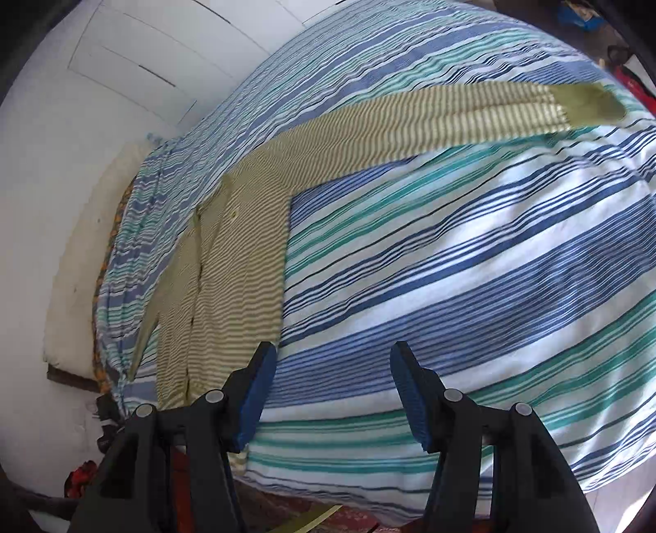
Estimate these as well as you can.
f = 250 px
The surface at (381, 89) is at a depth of 28 cm.
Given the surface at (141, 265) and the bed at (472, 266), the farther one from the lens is the surface at (141, 265).
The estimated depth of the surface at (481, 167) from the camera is 17 cm.
